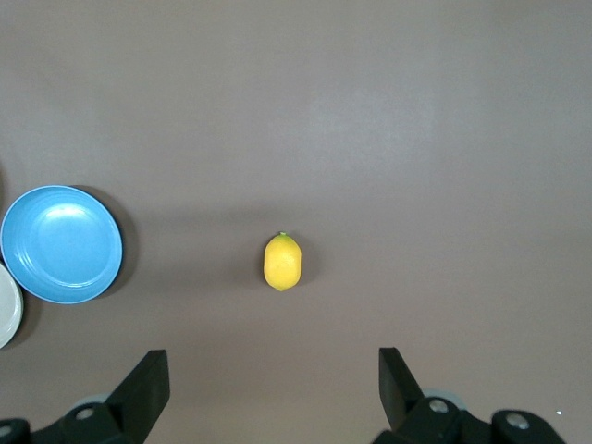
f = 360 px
Width-wise, the lemon at pixel column 282, row 250 comes in at six centimetres.
The actual length of the lemon at pixel column 282, row 250 is close to nine centimetres.
Looking through the camera, the blue plate at pixel column 60, row 238 is about fifty-nine centimetres away.
In camera coordinates, the lemon at pixel column 282, row 250 has a depth of fifty-five centimetres.
